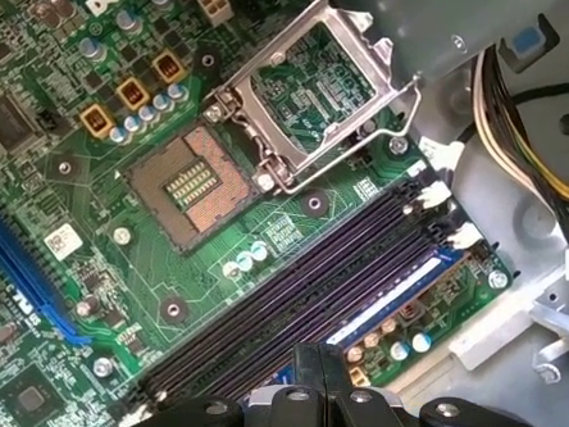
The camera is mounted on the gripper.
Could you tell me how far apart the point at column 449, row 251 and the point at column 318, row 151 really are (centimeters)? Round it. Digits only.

6

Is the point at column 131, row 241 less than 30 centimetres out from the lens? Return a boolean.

true

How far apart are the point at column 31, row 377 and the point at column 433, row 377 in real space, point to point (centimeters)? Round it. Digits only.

18

